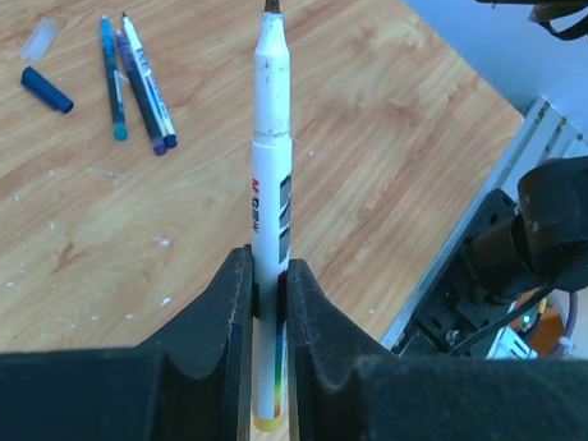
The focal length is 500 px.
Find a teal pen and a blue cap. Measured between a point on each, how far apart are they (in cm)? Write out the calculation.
Teal pen: at (108, 44), depth ~ 40.2 cm
Blue cap: at (33, 82), depth ~ 35.8 cm
Offset in the image plane ~ 5.7 cm
Depth offset = 40.2 - 35.8 = 4.4 cm
Distance = sqrt(offset in the image plane**2 + depth offset**2) = sqrt(5.7**2 + 4.4**2) = 7.2 cm
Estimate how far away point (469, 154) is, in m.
0.539
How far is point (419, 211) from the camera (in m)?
0.469
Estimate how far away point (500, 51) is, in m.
0.641
